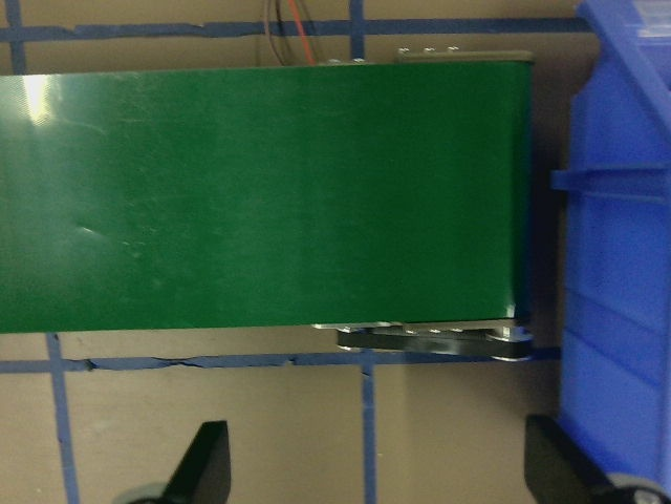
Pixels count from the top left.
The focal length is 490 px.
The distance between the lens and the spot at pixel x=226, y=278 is 29.2 cm.
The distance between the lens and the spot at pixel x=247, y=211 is 28.7 cm.
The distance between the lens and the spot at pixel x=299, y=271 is 29.1 cm.
